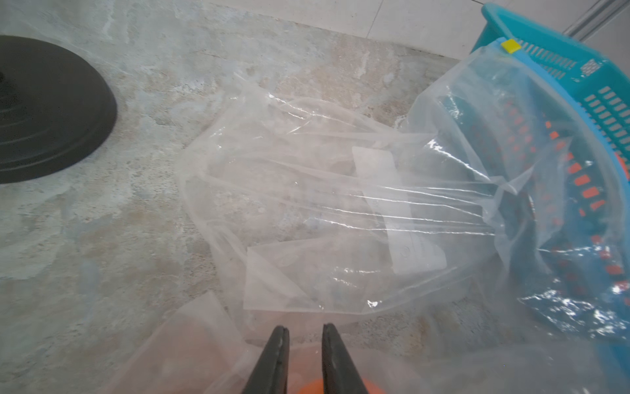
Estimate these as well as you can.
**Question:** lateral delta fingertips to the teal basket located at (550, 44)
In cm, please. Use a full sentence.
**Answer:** The side offset from the fingertips to the teal basket located at (550, 44) works out to 31.4 centimetres to the right.

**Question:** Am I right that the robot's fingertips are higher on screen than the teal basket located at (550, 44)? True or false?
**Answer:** False.

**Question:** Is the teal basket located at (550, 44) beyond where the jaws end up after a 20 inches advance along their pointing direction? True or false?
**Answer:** false

